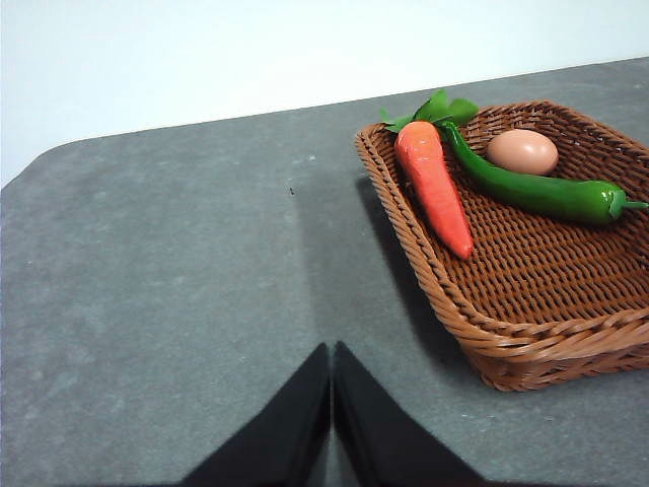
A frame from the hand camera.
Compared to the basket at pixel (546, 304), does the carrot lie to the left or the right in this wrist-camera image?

left

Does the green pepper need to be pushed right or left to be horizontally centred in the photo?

left

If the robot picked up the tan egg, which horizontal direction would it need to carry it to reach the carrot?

left

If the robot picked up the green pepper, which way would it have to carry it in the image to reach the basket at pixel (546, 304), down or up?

down

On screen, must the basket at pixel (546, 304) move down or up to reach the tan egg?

up

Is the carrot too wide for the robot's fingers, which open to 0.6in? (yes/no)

yes

